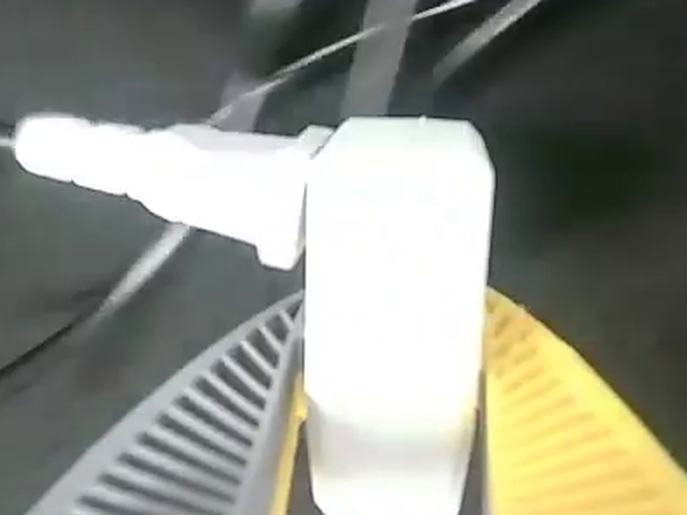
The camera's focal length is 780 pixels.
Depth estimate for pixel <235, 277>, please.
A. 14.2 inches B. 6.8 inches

B.

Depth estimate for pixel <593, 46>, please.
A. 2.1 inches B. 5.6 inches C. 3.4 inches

B.

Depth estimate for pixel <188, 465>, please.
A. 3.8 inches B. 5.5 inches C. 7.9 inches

A.

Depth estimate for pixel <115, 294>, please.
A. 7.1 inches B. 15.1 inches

A.

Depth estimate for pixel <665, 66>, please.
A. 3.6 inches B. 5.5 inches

B.

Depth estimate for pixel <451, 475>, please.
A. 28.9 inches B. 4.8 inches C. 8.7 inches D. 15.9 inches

B.

